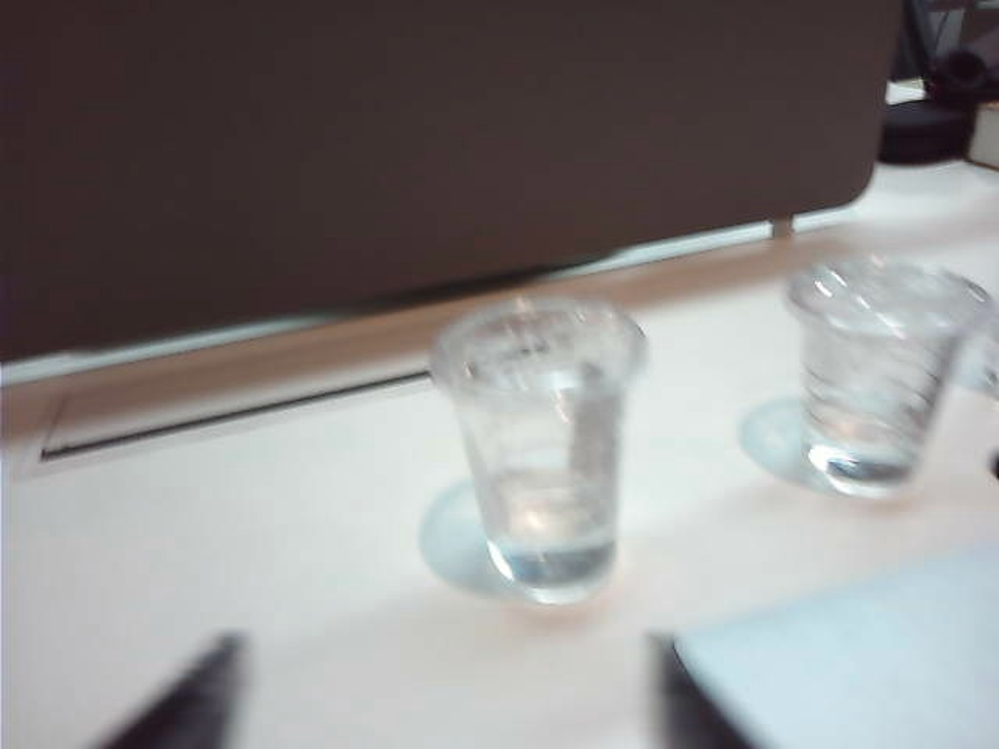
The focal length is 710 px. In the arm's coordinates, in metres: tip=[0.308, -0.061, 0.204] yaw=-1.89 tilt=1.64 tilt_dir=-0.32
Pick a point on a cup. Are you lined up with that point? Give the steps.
Cup: pixel (539, 445)
Spot straight below the gripper: below the image
Offset right in the image ≈ 0.008 m
Offset up in the image ≈ 0.189 m
Image right, in the arm's axes = (cos(yaw), sin(yaw)) = (cos(-1.89), sin(-1.89)) = (-0.314, -0.949)
Image up, in the arm's axes = (-sin(yaw), cos(yaw)) = (0.949, -0.314)
Move = offset right × image right + offset up × image up = 0.008 × (-0.314, -0.949) + 0.189 × (0.949, -0.314) = (0.177, -0.067) m
New position = tip + move = (0.308, -0.061) + (0.177, -0.067) = (0.485, -0.128) m
Distance to move = √(0.177² + (-0.067)²) = 0.189 m
Lined up (within 0.02 m)? 0.189 ≥ 0.02, so no
